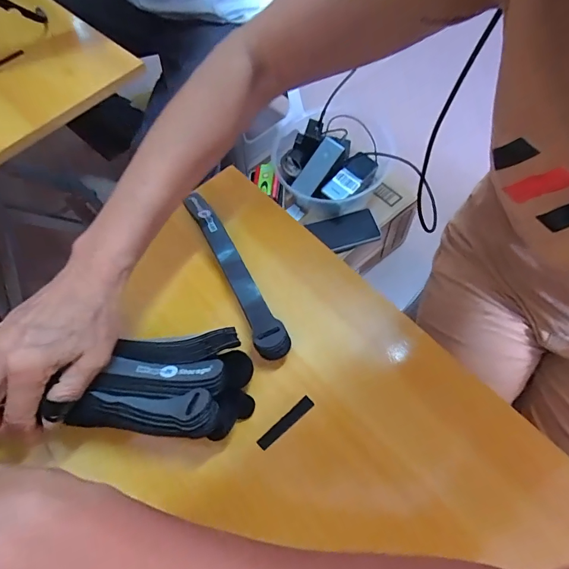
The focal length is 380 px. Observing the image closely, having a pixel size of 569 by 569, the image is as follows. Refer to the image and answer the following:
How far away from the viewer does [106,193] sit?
1.147 metres

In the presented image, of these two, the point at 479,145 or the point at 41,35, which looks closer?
the point at 41,35

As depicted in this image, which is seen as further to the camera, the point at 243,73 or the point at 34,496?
the point at 243,73

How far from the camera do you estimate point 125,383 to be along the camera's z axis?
28.6 cm

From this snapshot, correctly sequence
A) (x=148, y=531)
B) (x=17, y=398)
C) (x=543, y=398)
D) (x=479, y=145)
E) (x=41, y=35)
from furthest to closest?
(x=479, y=145)
(x=41, y=35)
(x=543, y=398)
(x=17, y=398)
(x=148, y=531)

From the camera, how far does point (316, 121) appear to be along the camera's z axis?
2.574 feet

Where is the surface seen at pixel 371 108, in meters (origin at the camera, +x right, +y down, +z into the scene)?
(0.148, -0.299, 0.653)

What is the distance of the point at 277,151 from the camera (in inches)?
31.26

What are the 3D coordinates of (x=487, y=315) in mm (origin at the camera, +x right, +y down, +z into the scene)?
(235, 35, 445)

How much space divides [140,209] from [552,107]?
10.90 inches

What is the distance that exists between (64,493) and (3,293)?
3.936 ft

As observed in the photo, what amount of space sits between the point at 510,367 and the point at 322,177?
47.7 cm

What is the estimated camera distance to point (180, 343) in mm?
302

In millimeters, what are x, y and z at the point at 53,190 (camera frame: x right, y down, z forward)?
(-626, -255, 1040)

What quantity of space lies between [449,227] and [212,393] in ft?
1.243

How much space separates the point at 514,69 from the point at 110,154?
40.62 inches

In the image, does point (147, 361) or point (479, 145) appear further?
point (479, 145)

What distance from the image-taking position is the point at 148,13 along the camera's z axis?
0.713 m

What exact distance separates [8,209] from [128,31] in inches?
16.44

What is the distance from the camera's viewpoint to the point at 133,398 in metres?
0.282

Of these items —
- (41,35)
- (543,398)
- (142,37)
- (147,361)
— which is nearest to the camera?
(147,361)

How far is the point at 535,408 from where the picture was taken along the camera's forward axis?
46.2 centimetres

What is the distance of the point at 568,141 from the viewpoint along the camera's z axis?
0.232 metres
